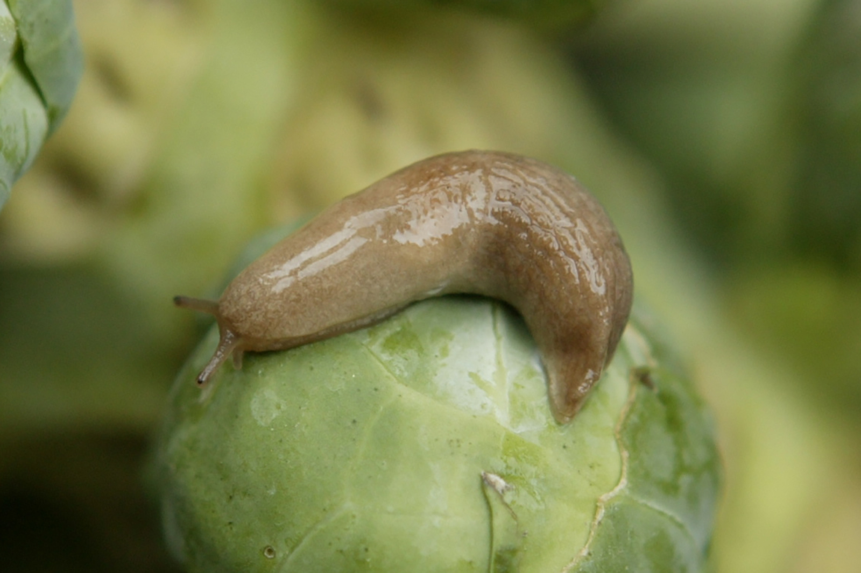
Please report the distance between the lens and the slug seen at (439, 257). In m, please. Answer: Around 0.074 m.
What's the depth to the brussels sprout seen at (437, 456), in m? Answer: Around 0.068 m.
